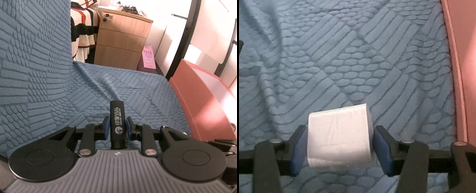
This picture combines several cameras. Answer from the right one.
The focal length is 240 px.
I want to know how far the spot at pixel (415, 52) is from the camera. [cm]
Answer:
Around 26.5 centimeters.
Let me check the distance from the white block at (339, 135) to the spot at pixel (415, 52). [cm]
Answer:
Around 16.2 centimeters.
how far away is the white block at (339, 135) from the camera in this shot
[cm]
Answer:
Around 14.4 centimeters.
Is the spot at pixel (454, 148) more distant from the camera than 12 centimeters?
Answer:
No.
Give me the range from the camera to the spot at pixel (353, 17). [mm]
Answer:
Around 311 millimeters.
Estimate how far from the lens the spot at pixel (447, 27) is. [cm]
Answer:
Around 27.1 centimeters.
